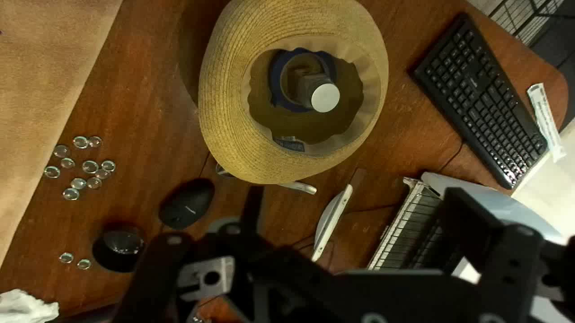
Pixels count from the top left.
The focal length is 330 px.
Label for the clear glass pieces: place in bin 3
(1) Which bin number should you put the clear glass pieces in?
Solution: The clear glass pieces should go in bin 3.
(2) Can you see whether the mouse near x=187, y=204 or the point near x=325, y=98 is farther from the camera? Return JSON.
Solution: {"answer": "mouse"}
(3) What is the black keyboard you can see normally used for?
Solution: Typing on a computer
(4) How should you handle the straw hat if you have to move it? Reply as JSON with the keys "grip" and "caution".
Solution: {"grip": "pinch the brim gently", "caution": "keep it level or empty it first, since there are things inside"}
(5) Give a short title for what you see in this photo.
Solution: Upturned hat on a cluttered desk
